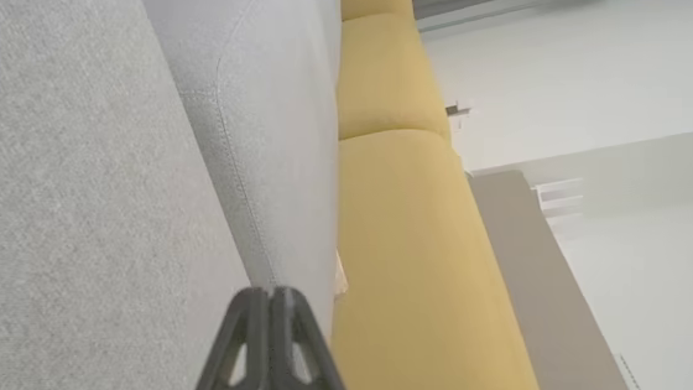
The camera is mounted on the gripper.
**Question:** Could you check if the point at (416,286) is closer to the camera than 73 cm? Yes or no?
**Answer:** No.

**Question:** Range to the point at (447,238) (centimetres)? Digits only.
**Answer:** 130.6

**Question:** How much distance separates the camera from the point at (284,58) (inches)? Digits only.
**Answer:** 36.4

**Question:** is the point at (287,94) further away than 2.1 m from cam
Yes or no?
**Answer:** No.

